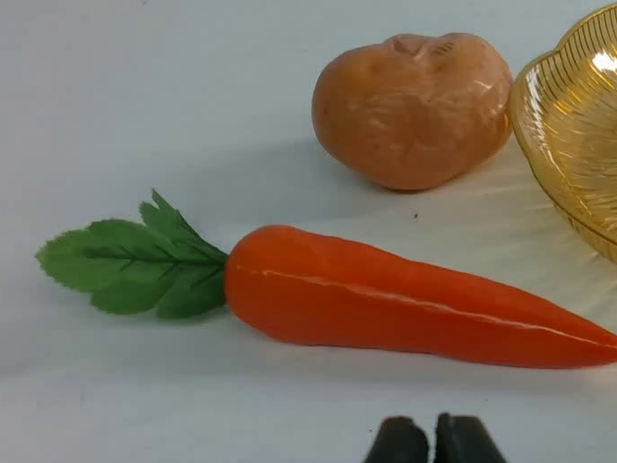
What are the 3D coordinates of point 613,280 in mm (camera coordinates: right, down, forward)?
(125, 20, 319)

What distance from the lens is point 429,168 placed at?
1.184 ft

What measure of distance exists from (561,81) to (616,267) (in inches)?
4.10

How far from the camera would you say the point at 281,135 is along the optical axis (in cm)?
43.1

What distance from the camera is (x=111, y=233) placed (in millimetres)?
334

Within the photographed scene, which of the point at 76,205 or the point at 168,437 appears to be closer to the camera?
the point at 168,437

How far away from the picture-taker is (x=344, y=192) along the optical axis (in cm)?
38.6

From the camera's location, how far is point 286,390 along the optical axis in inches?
11.64

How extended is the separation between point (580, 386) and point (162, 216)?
0.619ft

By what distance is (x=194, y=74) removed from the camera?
0.492 meters

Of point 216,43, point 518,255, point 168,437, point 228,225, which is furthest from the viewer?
point 216,43

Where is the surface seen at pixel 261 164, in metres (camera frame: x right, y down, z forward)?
(-0.023, -0.033, 0.412)

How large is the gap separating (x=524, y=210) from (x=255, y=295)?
0.136 meters

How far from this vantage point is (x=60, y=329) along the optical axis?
335 millimetres

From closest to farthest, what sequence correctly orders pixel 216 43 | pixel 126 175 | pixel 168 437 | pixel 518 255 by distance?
1. pixel 168 437
2. pixel 518 255
3. pixel 126 175
4. pixel 216 43

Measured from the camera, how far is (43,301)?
1.148ft

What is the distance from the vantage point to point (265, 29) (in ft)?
1.741

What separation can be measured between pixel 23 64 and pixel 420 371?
0.343 metres

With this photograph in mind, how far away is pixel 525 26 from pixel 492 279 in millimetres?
261

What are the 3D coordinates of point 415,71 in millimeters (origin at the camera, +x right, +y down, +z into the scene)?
(46, -69, 350)

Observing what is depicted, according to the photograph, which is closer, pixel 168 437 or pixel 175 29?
pixel 168 437

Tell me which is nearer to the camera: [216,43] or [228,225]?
[228,225]

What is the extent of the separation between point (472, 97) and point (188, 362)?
164 millimetres
